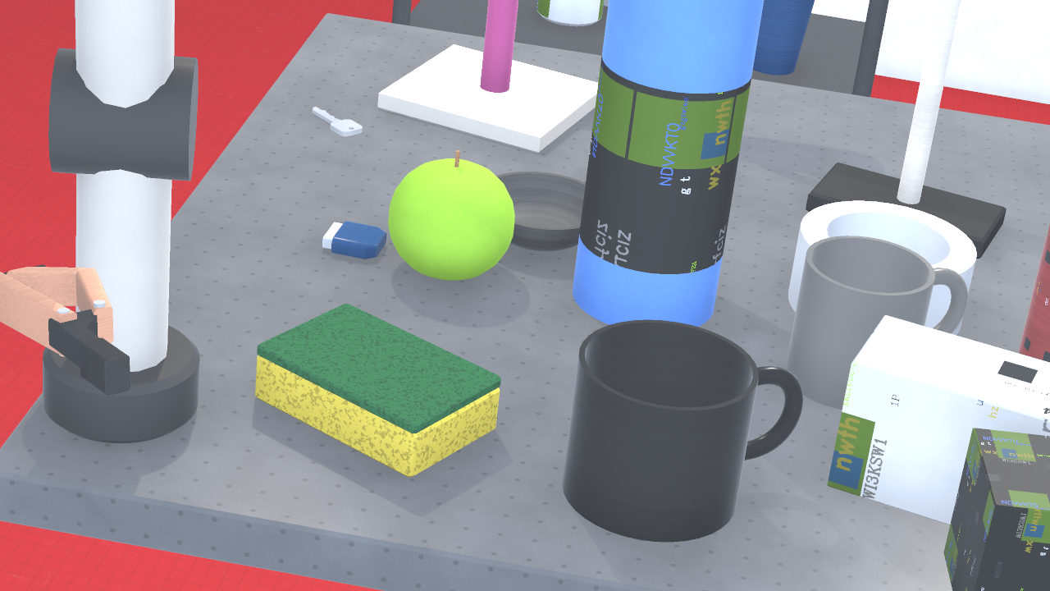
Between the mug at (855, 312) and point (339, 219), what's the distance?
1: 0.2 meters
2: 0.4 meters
2

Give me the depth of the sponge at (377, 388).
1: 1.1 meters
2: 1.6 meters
1

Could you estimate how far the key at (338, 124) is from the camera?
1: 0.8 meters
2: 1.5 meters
2

